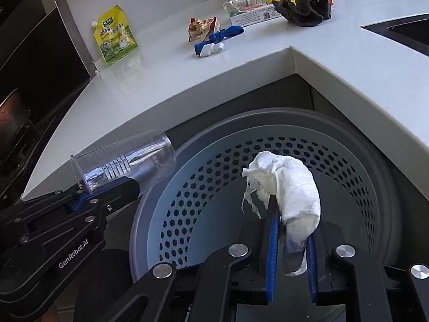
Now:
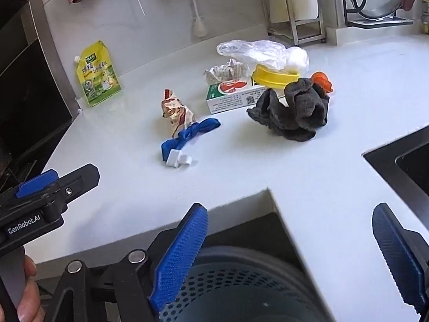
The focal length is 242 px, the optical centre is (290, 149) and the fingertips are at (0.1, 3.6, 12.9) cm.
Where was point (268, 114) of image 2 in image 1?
[287, 6]
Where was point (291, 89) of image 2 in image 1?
out of view
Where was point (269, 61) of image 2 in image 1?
out of view
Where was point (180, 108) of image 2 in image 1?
[209, 20]
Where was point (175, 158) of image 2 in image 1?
[208, 48]
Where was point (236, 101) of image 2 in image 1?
[255, 17]
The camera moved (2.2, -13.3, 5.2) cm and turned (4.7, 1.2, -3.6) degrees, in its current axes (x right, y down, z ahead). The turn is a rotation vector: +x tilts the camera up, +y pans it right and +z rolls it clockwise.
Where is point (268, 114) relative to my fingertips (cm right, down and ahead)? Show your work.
Same point in image 1: (287, 6)
Lens distortion: too large to triangulate
Depth ≈ 25.8 cm
Right of the camera = (x − centre x) × depth ÷ focal length = (268 − 290) × 25.8 ÷ 242 = -2.3 cm
Down from the camera = (y − centre y) × depth ÷ focal length = (114 − 149) × 25.8 ÷ 242 = -3.7 cm
From the fingertips = (right, down, depth) − fingertips = (-2.3, -3.7, 25.8) − (0.1, 3.6, 12.9) = (-2.4, -7.3, 12.9) cm
Would closing now pinch that exact spot? no
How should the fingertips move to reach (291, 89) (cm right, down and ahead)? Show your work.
Same point in image 1: out of view, so can't triangulate
Depth ≈ 26.7 cm
Right of the camera = (x − centre x) × depth ÷ focal length = (291 − 290) × 26.7 ÷ 242 = 0.1 cm
Down from the camera = (y − centre y) × depth ÷ focal length = (89 − 149) × 26.7 ÷ 242 = -6.6 cm
From the fingertips = (right, down, depth) − fingertips = (0.1, -6.6, 26.7) − (0.1, 3.6, 12.9) = (0.0, -10.2, 13.8) cm
Would closing now pinch that exact spot? no
